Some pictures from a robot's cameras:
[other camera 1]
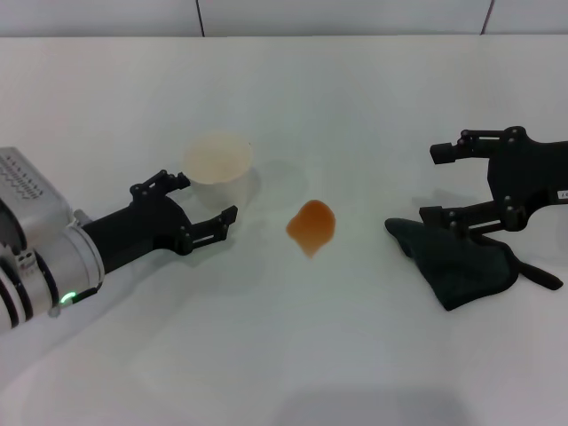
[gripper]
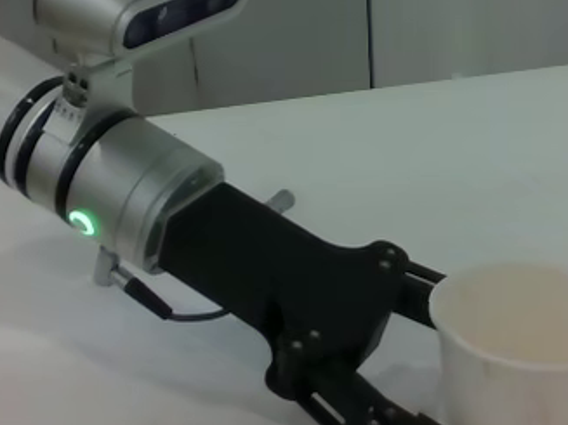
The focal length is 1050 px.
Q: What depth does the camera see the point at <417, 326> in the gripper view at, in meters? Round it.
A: Close to 0.60 metres.
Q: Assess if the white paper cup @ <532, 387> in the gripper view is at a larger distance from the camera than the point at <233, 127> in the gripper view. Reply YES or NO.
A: NO
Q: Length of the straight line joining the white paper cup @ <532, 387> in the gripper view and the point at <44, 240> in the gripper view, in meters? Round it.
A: The distance is about 0.40 metres.
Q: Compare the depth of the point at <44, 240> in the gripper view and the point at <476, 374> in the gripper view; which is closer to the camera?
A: The point at <476, 374> in the gripper view is nearer.
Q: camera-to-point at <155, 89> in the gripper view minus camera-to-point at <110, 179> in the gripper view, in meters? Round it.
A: Estimated 1.47 metres.
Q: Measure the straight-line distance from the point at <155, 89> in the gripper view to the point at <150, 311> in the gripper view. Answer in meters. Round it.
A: I get 1.36 metres.
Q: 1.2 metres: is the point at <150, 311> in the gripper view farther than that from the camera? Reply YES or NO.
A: NO
